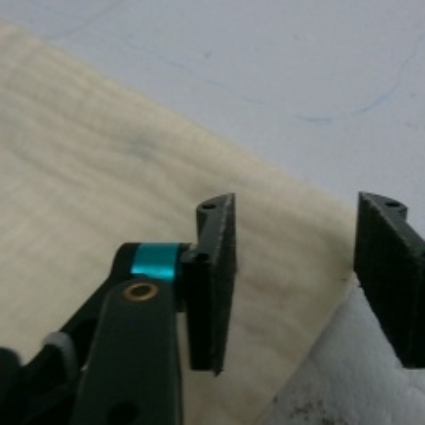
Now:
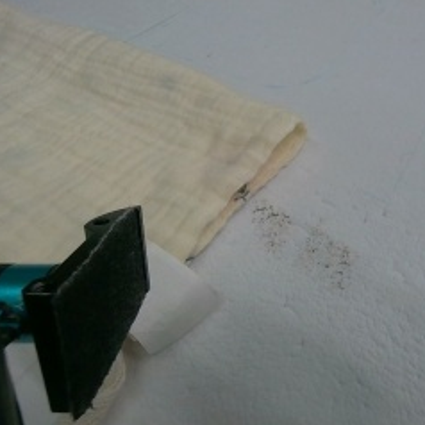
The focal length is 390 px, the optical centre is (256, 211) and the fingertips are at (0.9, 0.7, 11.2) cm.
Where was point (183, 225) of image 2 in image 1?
out of view
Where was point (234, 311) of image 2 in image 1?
out of view
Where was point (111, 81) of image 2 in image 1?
[48, 136]
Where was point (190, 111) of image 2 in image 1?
[181, 208]
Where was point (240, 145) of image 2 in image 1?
[270, 293]
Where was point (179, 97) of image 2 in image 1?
[161, 177]
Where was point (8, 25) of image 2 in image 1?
out of view
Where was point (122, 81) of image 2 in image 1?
[65, 138]
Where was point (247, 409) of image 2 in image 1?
out of view
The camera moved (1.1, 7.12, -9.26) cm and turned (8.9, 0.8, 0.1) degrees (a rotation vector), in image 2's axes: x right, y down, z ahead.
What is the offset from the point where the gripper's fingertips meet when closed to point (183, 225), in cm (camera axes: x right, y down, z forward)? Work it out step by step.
Same point in image 1: out of view, so can't triangulate
Depth ≈ 15.8 cm
Right of the camera = (x - centre x) * depth / focal length = (183 - 256) * 15.8 / 390 = -3.0 cm
Down from the camera = (y - centre y) * depth / focal length = (225 - 211) * 15.8 / 390 = 0.6 cm
Offset = (right, down, depth) - fingertips = (-3.0, 0.6, 15.8) - (0.9, 0.7, 11.2) = (-3.9, -0.1, 4.6) cm
If I closed now, would that point be between the fingertips? no
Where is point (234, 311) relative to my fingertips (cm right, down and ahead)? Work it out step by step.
Same point in image 1: out of view, so can't triangulate
Depth ≈ 14.4 cm
Right of the camera = (x - centre x) * depth / focal length = (234 - 256) * 14.4 / 390 = -0.8 cm
Down from the camera = (y - centre y) * depth / focal length = (311 - 211) * 14.4 / 390 = 3.7 cm
Offset = (right, down, depth) - fingertips = (-0.8, 3.7, 14.4) - (0.9, 0.7, 11.2) = (-1.7, 3.0, 3.2) cm
If I closed now, would that point be between the fingertips? no
